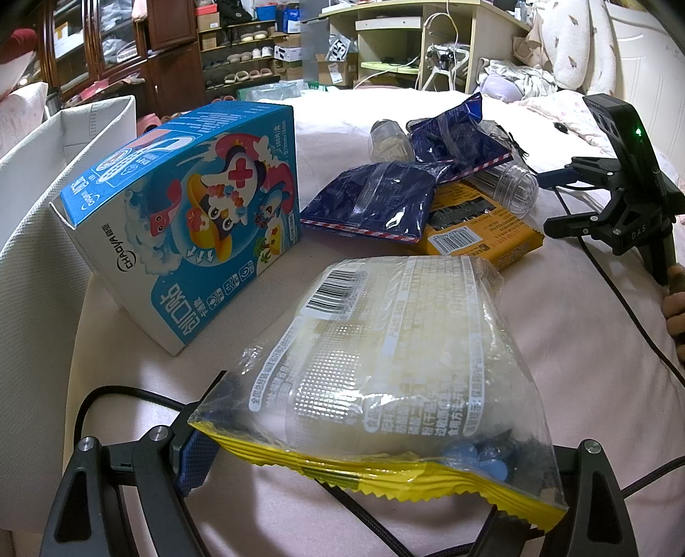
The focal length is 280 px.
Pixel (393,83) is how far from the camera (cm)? about 133.4 cm
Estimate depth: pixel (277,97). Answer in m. about 1.333 m
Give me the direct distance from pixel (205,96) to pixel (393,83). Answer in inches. about 79.1 in
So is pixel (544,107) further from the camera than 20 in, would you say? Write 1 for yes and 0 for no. 1
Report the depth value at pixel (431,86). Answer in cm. about 110.9 cm
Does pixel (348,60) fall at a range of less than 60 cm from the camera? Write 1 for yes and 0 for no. 0
